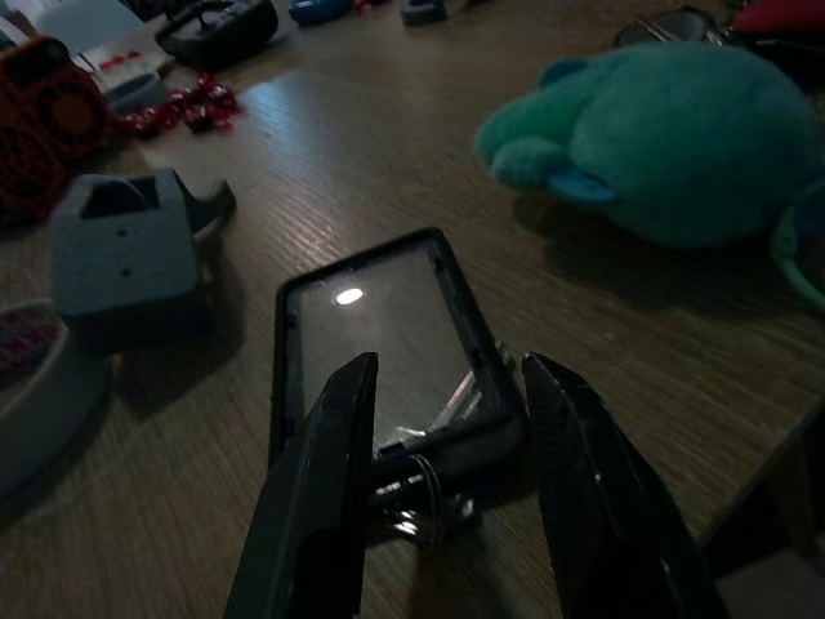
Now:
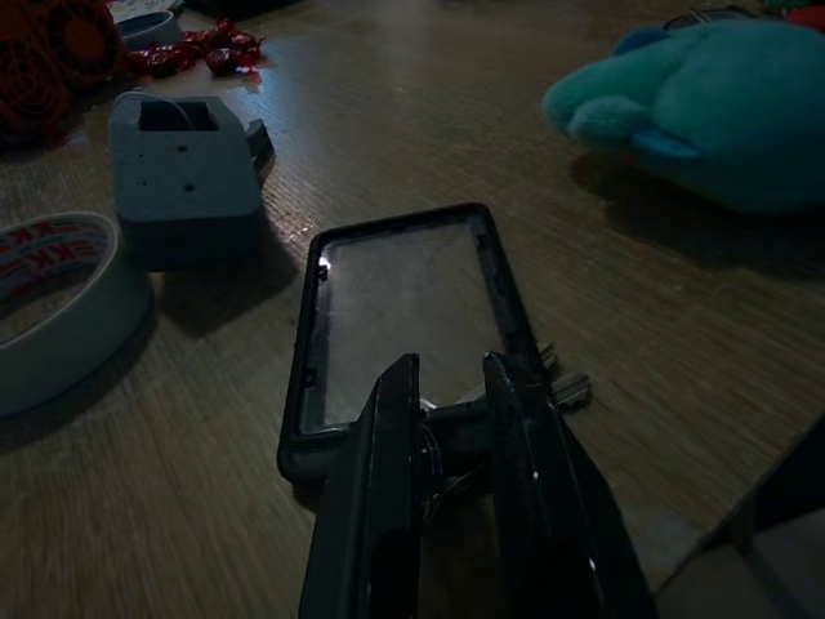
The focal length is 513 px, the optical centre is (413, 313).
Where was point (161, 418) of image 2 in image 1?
[103, 510]
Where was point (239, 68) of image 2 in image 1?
[215, 123]
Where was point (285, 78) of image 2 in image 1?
[257, 128]
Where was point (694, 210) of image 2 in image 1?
[634, 243]
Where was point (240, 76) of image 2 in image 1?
[216, 131]
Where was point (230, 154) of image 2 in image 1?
[168, 232]
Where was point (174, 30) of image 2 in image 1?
[161, 90]
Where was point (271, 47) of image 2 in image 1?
[246, 96]
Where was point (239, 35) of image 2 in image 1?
[217, 88]
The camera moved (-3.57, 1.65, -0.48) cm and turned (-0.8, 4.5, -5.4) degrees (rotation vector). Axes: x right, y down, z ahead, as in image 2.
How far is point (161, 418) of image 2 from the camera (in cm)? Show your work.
In image 1: (103, 510)
Lens distortion: small
With the camera's turn undone = (103, 510) rotated by (0.8, -4.5, 5.4) degrees = (29, 479)
Parallax in x = 29 - 161 = -132 px
Pixels from centre = 29 - 413 = -384 px
Depth = (focal length * move right - pixels from centre * move ahead) / parallax = (513 * (-3.57) - (-384) * (-0.48)) / (-132) = (-1831.41 - 184.32) / (-132) = -2015.73 / (-132) = 15.3 cm
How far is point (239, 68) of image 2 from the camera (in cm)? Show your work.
In image 1: (215, 123)
Lens distortion: small
With the camera's turn undone = (215, 123) rotated by (0.8, -4.5, 5.4) degrees = (186, 88)
Parallax in x = 186 - 239 = -53 px
Pixels from centre = 186 - 413 = -227 px
Depth = (focal length * move right - pixels from centre * move ahead) / parallax = (513 * (-3.57) - (-227) * (-0.48)) / (-53) = (-1831.41 - 108.96) / (-53) = -1940.37 / (-53) = 36.6 cm
